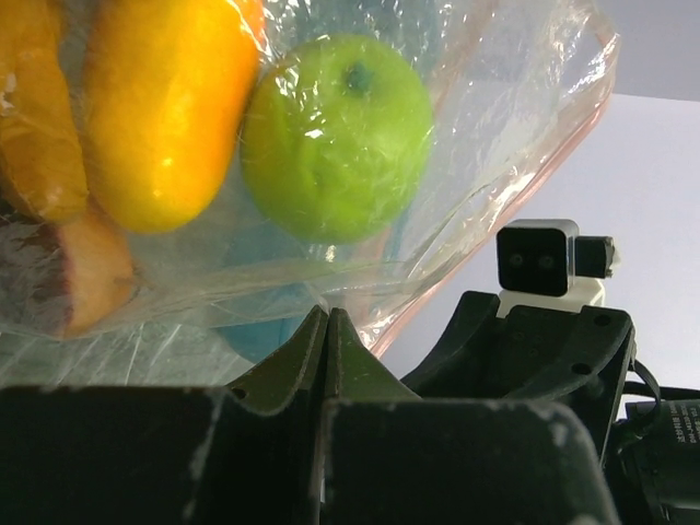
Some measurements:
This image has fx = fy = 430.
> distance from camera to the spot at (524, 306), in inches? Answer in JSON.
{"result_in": 9.0}
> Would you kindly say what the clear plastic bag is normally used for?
It is normally used for holding and carrying items.
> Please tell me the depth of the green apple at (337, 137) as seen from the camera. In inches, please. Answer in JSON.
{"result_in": 4.3}
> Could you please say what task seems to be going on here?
Handling a bag of fruit-like items with a gripper.
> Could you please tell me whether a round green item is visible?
Yes, it is.
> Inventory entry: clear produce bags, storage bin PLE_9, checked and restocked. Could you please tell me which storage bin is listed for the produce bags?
Storage bin PLE_9.
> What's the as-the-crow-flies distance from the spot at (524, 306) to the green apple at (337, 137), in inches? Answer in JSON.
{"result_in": 6.4}
